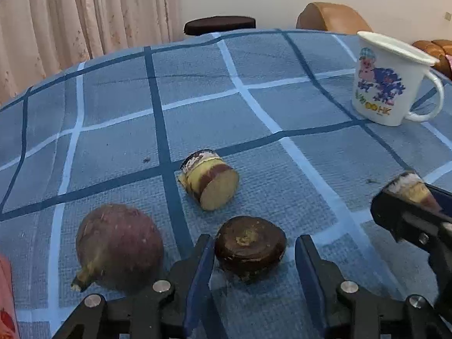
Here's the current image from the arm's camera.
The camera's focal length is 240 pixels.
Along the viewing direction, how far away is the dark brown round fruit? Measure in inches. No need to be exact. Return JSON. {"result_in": 5}
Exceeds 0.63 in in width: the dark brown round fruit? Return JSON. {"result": true}
